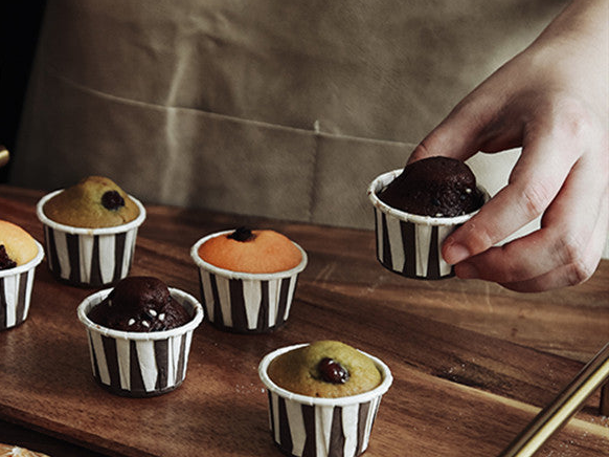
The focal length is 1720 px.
Operator: How much distance separates the camera from the striped paper cup at pixel (321, 418)? Use a full sentence.
Robot: The estimated depth of the striped paper cup at pixel (321, 418) from the camera is 27.2 in.
Operator: Give me the range from the camera to the chocolate cupcake at pixel (139, 335). Use a full sentence.
Robot: Along the camera's viewing axis, the chocolate cupcake at pixel (139, 335) is 29.1 in out.
Operator: What distance separates the striped paper cup at pixel (321, 418) from the chocolate cupcake at pixel (139, 335)? Use a full sentence.
Robot: distance from the striped paper cup at pixel (321, 418) to the chocolate cupcake at pixel (139, 335) is roughly 3.7 in
Operator: The point at (297, 160): how much farther than the point at (42, 332)? Use a full sentence.
Robot: The difference in camera distance, the point at (297, 160) minus the point at (42, 332), is 5.4 in.
